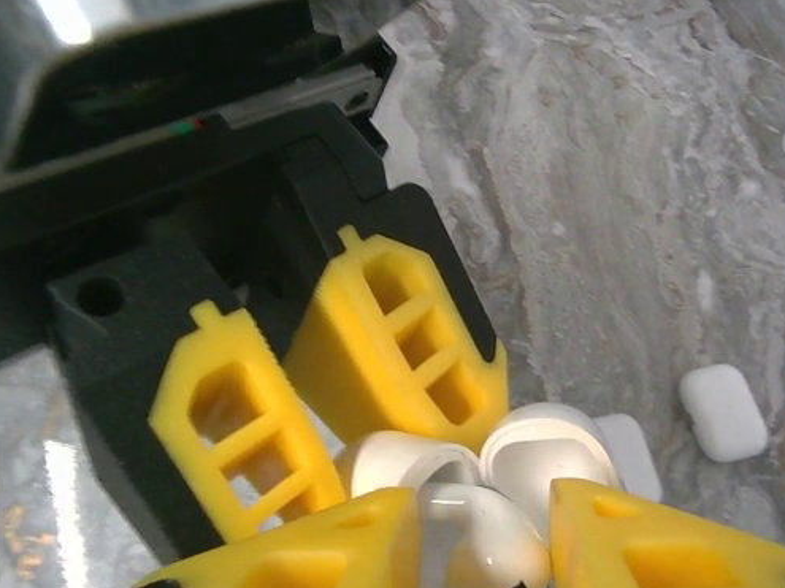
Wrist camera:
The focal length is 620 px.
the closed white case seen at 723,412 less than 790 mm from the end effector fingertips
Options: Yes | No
Yes
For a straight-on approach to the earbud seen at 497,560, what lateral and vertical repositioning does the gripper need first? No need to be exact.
2 mm right; 7 mm down
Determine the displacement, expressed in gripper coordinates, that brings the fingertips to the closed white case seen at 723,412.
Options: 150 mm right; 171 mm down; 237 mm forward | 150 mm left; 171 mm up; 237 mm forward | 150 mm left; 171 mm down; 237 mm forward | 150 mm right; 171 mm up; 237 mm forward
150 mm right; 171 mm down; 237 mm forward
